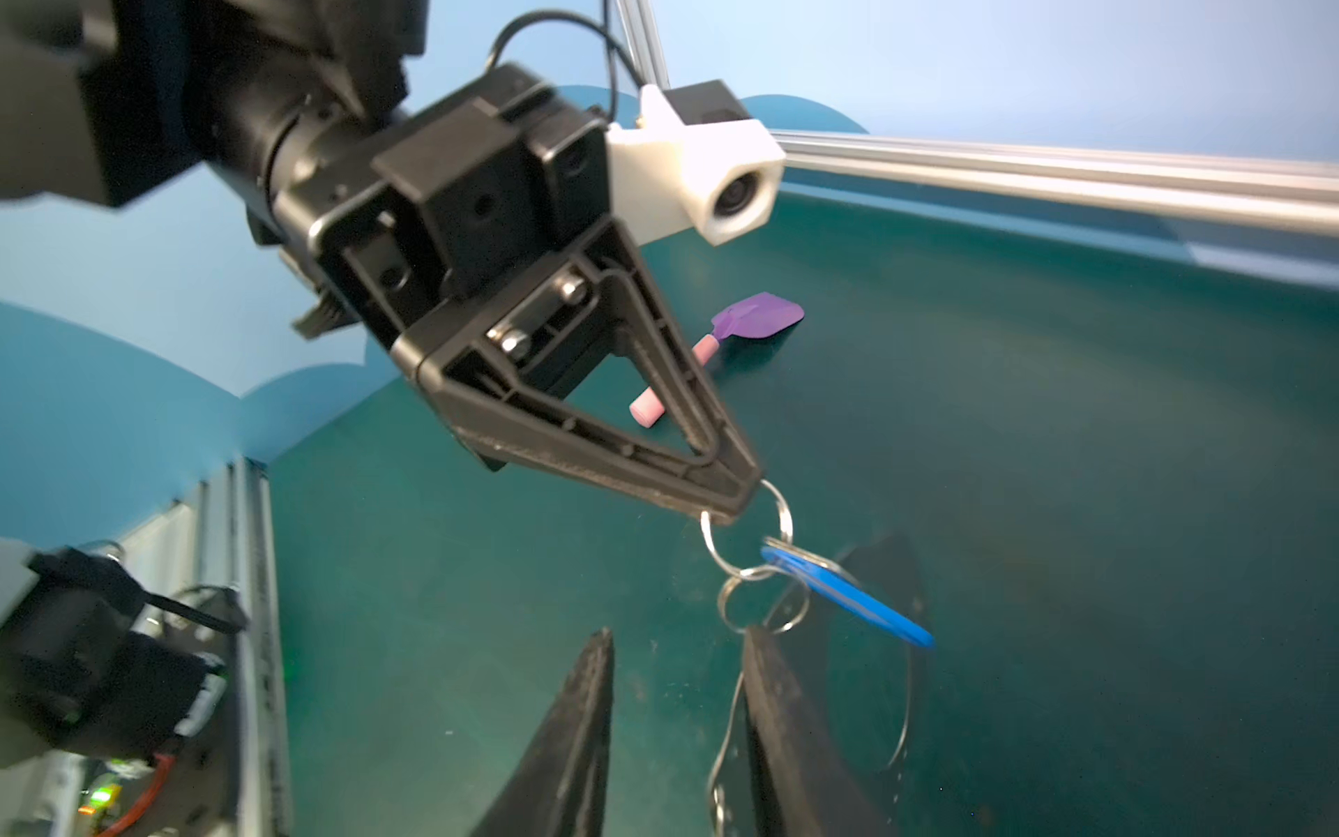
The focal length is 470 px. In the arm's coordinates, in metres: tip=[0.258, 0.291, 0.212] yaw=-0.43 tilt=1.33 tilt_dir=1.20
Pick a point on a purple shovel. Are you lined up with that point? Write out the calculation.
Purple shovel: pixel (760, 315)
Going straight down, the gripper lands at: (771, 828)
Offset right in the picture ≈ 0.051 m, ignoring height (the point only appears left of the landing spot because of the viewpoint)
Offset up in the picture ≈ 0.356 m
Picture right, in the arm's axes = (cos(yaw), sin(yaw)) = (cos(-0.43), sin(-0.43)) = (0.909, -0.417)
Picture up, in the arm's axes = (-sin(yaw), cos(yaw)) = (0.417, 0.909)
Move = offset right · picture right + offset up · picture up = 0.051 · (0.909, -0.417) + 0.356 · (0.417, 0.909) = (0.195, 0.302) m
New position = tip + move = (0.258, 0.291) + (0.195, 0.302) = (0.453, 0.593) m
Length of the move = √(0.195² + 0.302²) = 0.359 m
Lined up (within 0.02 m)? 0.359 ≥ 0.02, so no
